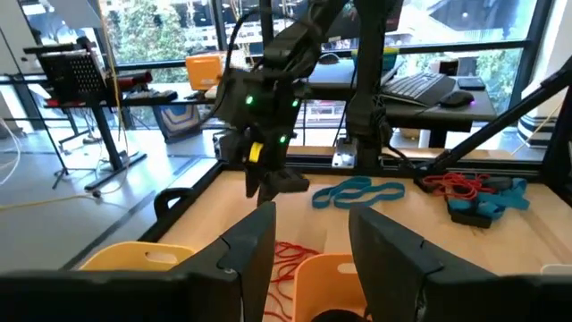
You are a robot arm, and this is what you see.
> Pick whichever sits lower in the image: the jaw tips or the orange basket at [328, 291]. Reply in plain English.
The orange basket at [328, 291] is lower in the image.
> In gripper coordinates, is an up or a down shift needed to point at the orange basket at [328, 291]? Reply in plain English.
It's down.
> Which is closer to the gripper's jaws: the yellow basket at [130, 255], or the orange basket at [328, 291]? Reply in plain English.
the orange basket
